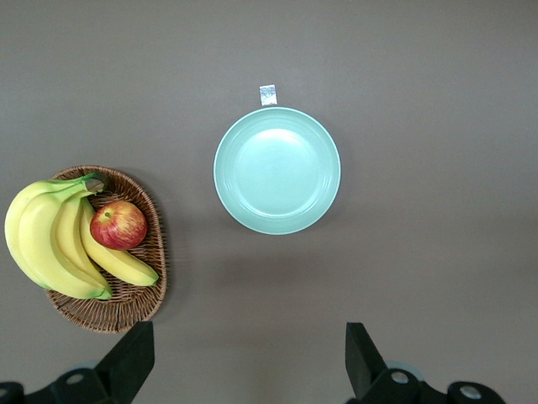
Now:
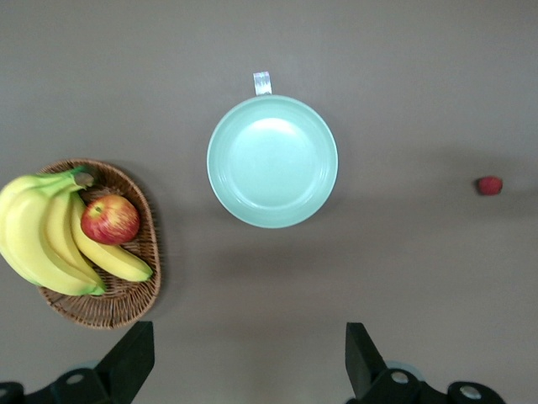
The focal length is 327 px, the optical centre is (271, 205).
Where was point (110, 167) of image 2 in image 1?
[120, 174]
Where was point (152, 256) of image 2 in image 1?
[158, 261]
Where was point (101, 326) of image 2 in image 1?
[106, 331]
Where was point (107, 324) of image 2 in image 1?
[112, 328]
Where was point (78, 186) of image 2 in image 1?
[89, 192]
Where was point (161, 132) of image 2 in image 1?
[170, 141]
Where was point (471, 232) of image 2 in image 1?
[469, 241]
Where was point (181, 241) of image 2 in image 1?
[186, 247]
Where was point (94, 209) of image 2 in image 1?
[103, 214]
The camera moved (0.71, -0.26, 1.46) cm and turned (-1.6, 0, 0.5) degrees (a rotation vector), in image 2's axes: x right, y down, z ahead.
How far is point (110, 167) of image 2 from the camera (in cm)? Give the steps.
In image 1: (120, 174)
Lens distortion: small
Corrected for the turn = (120, 174) rotated by (1.6, 0, -0.5) degrees = (119, 166)
Shift in x = 119 - 110 = 9 px, too small to triangulate
Depth by eye ~ 48.4 cm
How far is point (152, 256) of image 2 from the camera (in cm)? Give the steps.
In image 1: (158, 261)
Lens distortion: small
Corrected for the turn = (158, 261) rotated by (1.6, 0, -0.5) degrees = (159, 253)
Shift in x = 159 - 152 = 7 px, too small to triangulate
Depth by eye ~ 52.9 cm
